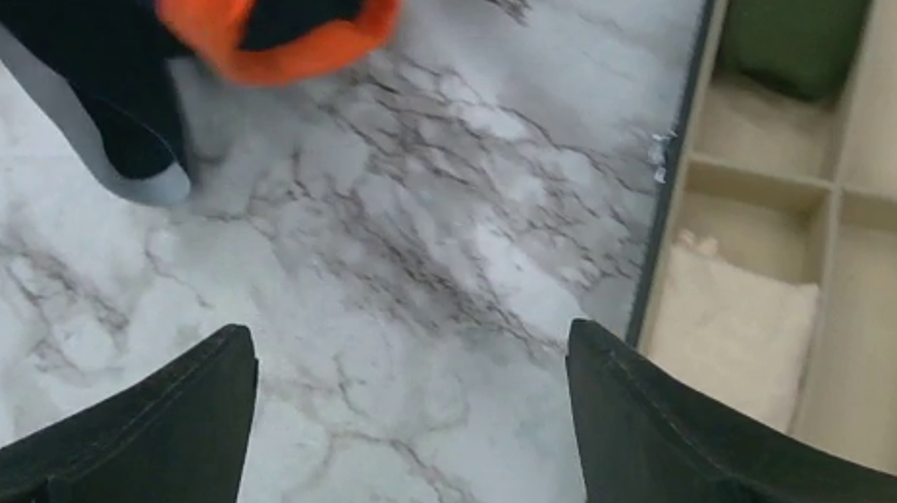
Report fingertip-to-cream cloth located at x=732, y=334 range. In meters, please. Format: JSON Answer: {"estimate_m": 0.183}
